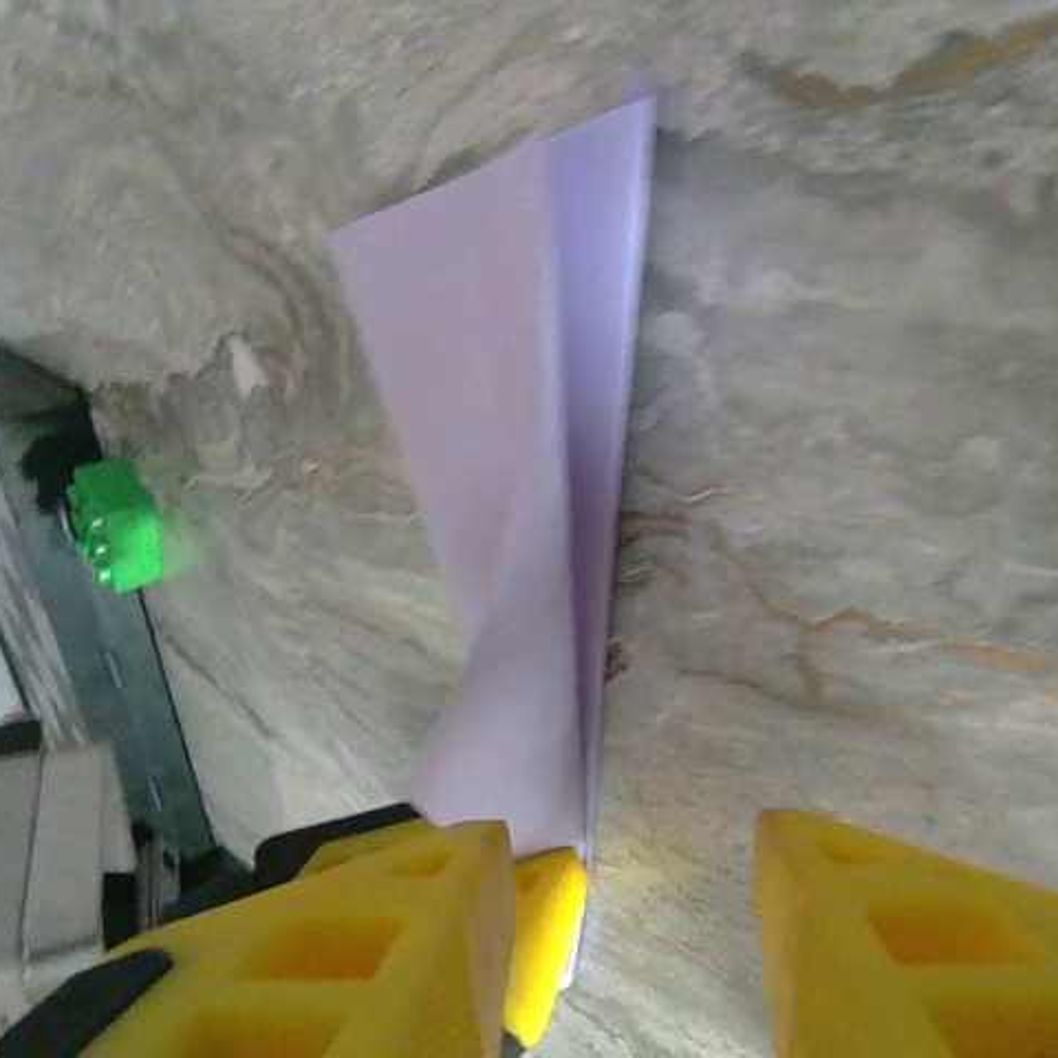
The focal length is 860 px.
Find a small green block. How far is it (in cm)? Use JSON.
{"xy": [115, 519], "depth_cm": 35.0}
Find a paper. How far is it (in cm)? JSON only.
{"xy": [492, 287], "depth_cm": 16.1}
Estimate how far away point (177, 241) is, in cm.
25.4
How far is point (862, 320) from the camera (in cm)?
11.2
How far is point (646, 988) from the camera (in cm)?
20.7
